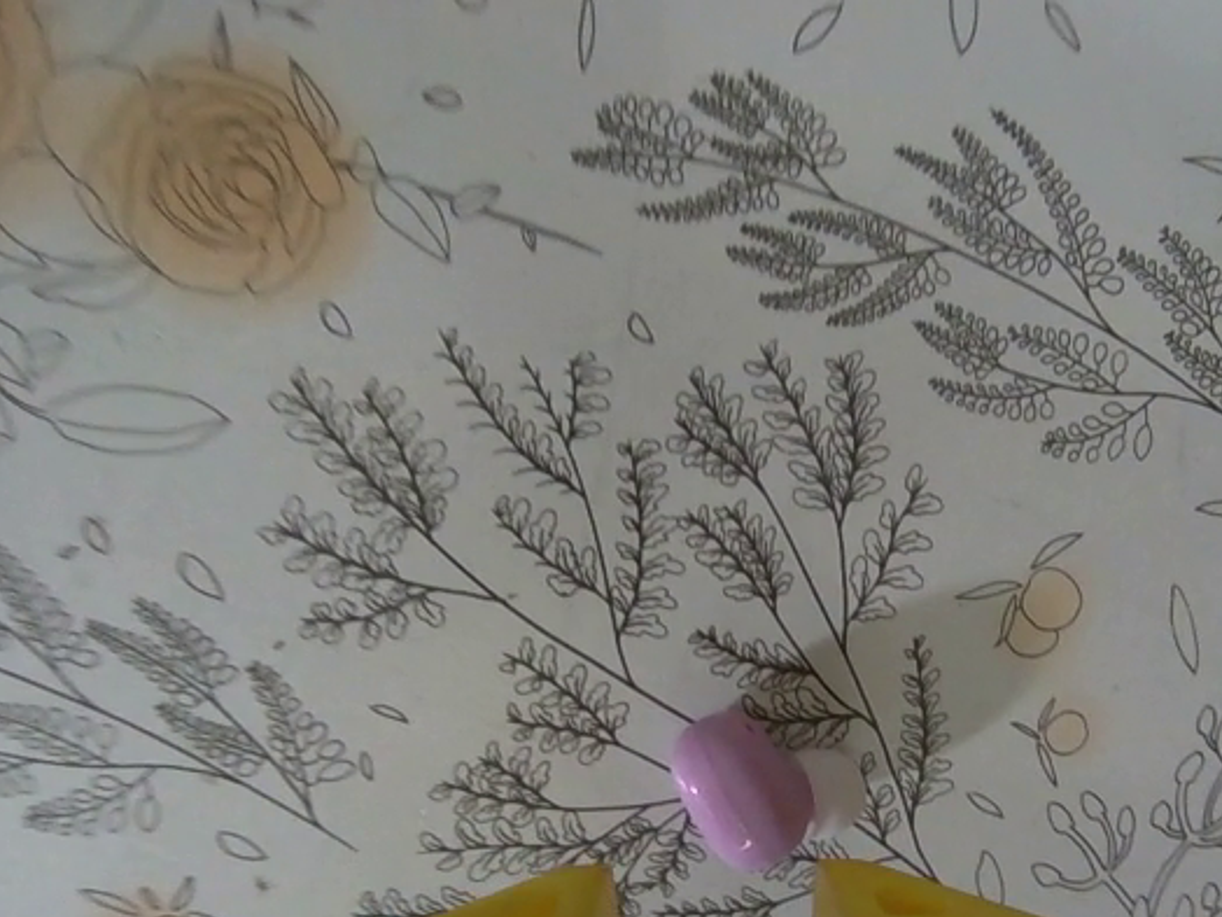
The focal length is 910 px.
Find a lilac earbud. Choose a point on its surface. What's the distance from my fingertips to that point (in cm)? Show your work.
Where the fingertips would meet: at (717, 906), depth ≈ 9.3 cm
Lilac earbud: at (754, 799), depth ≈ 11.4 cm
Ahead = object depth - fingertip depth = 11.4 - 9.3 = 2.1 cm
Right of the fingertips ≈ 0.5 cm
Down from the fingertips ≈ -0.6 cm
Straight-line distance = √(ahead² + right² + down²) = √(2.1² + 0.5² + (-0.6)²) = 2.2 cm
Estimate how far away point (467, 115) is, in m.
0.11
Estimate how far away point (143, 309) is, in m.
0.11
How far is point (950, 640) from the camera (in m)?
0.13
